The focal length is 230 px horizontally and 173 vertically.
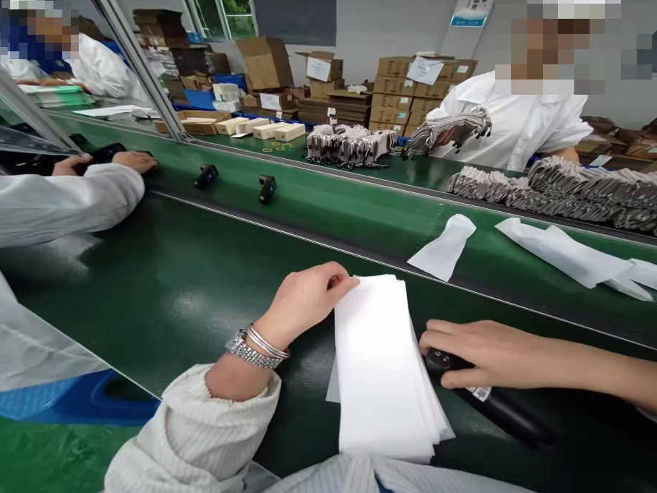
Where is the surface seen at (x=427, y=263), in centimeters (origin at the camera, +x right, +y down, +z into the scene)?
(17.8, 4.1, 40.0)

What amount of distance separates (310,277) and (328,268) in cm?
3.4

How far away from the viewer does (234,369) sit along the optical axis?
209mm

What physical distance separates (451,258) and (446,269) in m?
0.031

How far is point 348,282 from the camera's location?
0.291 metres

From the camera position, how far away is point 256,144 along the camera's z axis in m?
1.045

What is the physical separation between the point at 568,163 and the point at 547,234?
241mm

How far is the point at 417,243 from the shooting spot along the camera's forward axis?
471mm

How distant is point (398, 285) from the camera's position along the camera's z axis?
33.2cm

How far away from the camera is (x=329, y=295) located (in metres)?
0.265

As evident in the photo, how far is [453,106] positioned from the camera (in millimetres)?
794

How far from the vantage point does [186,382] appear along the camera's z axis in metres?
0.219

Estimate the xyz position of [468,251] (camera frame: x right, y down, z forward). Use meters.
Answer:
(0.306, 0.016, 0.482)

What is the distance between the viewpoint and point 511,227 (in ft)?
1.575

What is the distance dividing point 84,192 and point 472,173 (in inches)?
33.07

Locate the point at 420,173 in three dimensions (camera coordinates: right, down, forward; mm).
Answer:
(371, -388, 906)

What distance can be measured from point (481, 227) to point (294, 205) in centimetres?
46.5
